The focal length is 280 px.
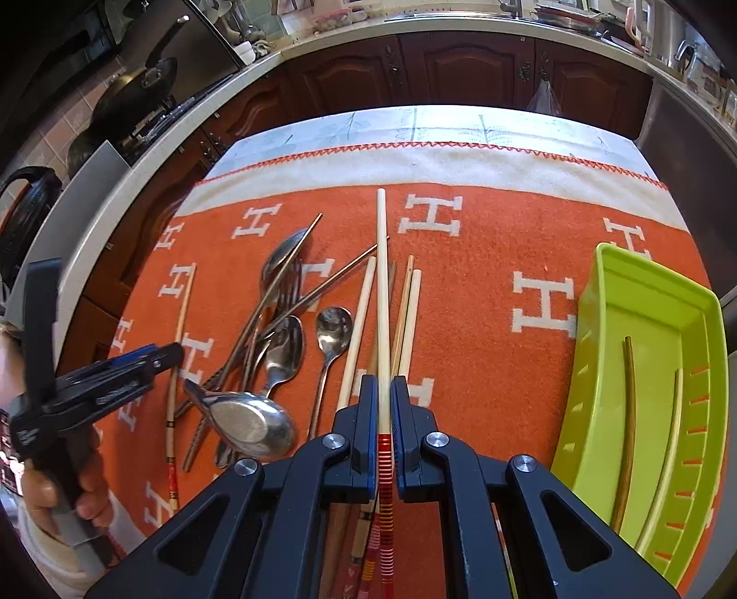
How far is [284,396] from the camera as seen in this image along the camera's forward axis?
0.18 m

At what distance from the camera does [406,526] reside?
12.9 centimetres

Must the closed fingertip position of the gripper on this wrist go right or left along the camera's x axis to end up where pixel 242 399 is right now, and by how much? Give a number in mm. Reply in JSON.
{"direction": "left", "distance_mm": 92}

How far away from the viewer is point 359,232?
233 millimetres

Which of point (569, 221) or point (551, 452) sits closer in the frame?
point (551, 452)

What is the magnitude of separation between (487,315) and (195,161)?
660 mm

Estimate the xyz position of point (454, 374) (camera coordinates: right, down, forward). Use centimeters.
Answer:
(4.5, 3.8, 16.6)

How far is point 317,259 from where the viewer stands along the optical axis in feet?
0.76

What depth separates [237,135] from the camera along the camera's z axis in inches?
22.84

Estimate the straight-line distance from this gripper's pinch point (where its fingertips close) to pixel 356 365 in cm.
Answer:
5.4

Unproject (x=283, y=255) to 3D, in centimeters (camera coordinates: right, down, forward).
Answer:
(-7.8, -4.5, 21.3)

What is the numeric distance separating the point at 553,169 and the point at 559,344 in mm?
196

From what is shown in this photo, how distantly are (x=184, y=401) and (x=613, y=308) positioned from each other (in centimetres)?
35.1

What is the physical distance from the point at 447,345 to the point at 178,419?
233mm

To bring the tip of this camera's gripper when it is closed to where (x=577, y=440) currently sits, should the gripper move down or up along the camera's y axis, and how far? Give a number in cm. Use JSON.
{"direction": "down", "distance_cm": 2.6}

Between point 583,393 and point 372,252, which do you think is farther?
point 372,252

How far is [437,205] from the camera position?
23.0 centimetres

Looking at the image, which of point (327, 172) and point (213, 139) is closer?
point (327, 172)

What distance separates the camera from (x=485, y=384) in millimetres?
159

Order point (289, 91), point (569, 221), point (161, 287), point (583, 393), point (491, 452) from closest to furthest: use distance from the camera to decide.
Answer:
1. point (583, 393)
2. point (491, 452)
3. point (569, 221)
4. point (161, 287)
5. point (289, 91)

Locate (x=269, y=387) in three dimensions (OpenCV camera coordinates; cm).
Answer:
(-7.9, 5.3, 18.3)

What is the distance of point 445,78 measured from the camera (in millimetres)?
632

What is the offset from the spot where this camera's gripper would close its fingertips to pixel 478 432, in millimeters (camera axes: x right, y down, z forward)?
(55, 34, 18)

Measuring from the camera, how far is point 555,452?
0.427 feet

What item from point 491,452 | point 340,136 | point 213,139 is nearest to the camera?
point 491,452

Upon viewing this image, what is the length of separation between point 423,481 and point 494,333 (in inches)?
5.01

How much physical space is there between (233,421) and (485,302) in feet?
0.61
